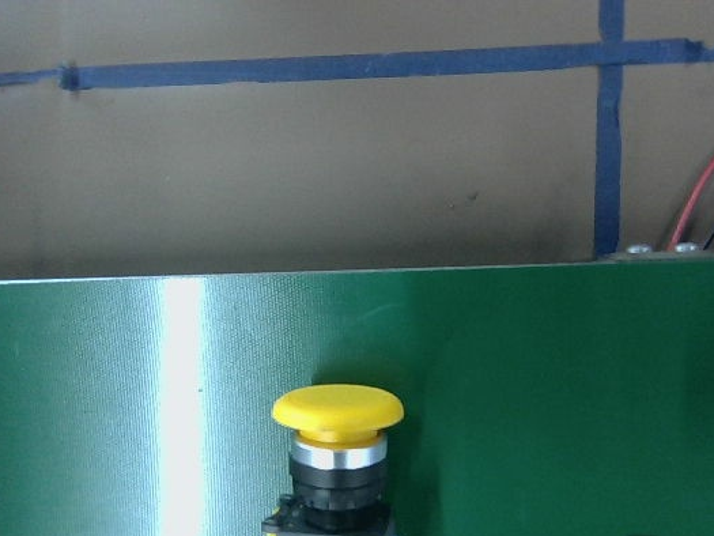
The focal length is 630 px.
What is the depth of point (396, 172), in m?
0.27
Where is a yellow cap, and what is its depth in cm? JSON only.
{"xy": [331, 415], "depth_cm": 18.9}
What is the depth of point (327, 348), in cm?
21.1
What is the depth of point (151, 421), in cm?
22.0
